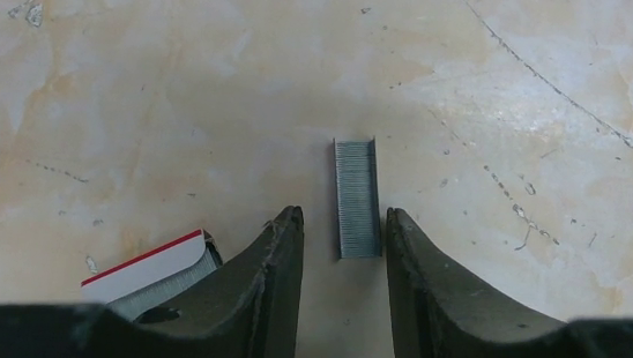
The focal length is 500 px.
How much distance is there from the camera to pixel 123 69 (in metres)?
0.164

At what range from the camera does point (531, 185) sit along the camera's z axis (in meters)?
0.152

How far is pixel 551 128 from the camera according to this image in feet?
0.503

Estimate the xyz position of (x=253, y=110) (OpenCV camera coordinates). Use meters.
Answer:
(-0.020, -0.022, 0.160)

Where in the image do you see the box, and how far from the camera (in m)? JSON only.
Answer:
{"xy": [150, 269], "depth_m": 0.146}

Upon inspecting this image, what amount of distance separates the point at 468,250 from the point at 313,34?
8.4 cm

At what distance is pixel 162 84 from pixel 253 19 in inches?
1.44

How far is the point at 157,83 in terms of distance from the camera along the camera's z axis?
0.535ft

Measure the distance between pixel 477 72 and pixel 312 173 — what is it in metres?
0.062

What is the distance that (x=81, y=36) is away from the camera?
0.167m

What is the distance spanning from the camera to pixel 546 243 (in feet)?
0.490

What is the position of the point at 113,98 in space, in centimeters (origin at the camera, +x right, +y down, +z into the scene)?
(-6.5, -2.6, 16.4)

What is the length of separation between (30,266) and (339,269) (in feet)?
0.312

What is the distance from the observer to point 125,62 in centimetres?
16.5

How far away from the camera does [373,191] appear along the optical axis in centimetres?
15.4
